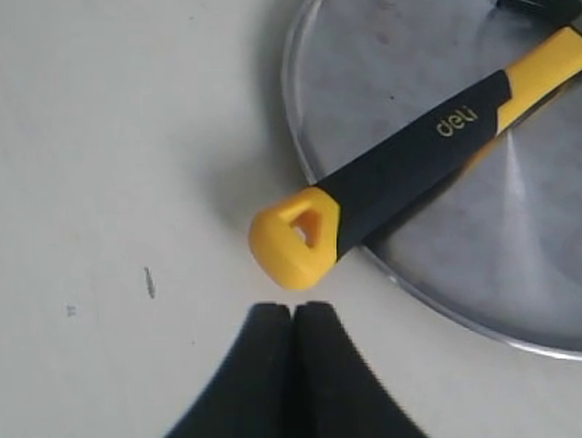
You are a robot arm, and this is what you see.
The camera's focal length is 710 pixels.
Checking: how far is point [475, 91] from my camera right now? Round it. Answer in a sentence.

The depth is 13 inches.

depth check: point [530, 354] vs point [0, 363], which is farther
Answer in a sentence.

The more distant is point [530, 354].

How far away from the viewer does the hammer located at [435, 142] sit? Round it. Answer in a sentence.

The depth is 12 inches.

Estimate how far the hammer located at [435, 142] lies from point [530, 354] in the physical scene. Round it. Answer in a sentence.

That's roughly 4 inches.

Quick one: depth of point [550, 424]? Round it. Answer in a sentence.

It's 12 inches away.

